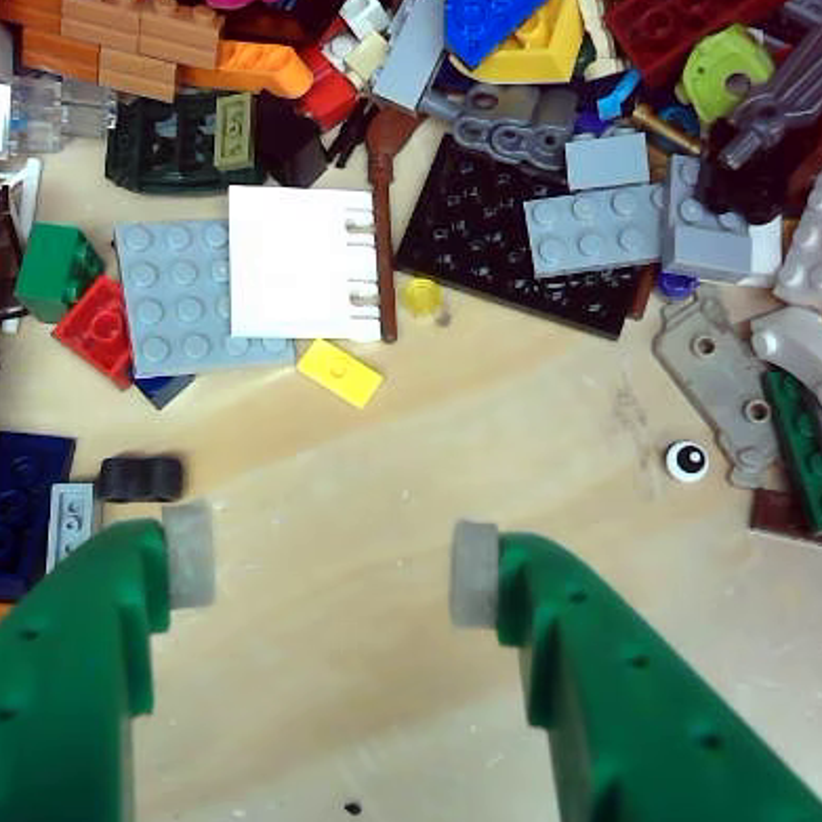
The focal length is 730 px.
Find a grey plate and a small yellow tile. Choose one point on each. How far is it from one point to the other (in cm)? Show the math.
Grey plate: at (181, 291), depth ≈ 19.4 cm
Small yellow tile: at (339, 373), depth ≈ 19.6 cm
Difference across the image ≈ 4.7 cm
Depth difference = 19.6 - 19.4 = 0.2 cm
Straight-line distance = √(difference across the image² + depth difference²) = √(4.7² + 0.2²) = 4.7 cm
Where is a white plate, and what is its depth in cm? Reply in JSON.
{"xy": [303, 261], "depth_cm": 19.5}
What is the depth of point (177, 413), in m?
0.199
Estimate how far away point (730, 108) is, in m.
0.181
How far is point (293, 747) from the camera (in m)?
0.185
